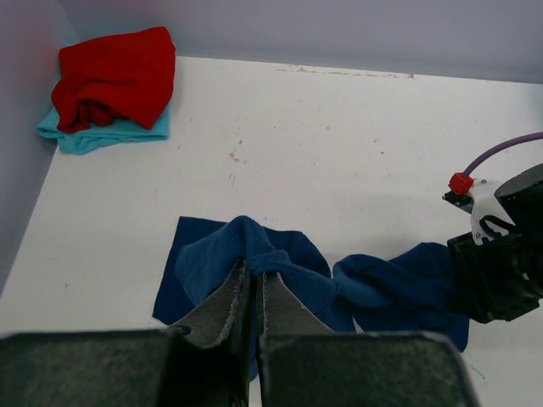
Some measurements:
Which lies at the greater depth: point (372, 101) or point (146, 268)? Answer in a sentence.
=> Point (372, 101) is farther.
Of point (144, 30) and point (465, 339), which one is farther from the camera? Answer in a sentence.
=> Point (144, 30) is deeper.
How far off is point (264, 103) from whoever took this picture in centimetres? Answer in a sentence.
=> Point (264, 103) sits about 62.8 cm away.
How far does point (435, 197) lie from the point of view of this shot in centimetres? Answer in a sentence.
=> Point (435, 197) sits about 56.7 cm away.
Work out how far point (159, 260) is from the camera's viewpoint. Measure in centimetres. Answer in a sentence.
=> Point (159, 260) sits about 48.4 cm away.
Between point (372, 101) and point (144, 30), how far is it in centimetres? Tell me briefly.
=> Straight line: 45.4 cm.
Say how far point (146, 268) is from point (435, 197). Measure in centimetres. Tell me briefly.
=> Roughly 48.3 cm in a straight line.
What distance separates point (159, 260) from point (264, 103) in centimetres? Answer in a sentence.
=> It comes to 34.4 cm.
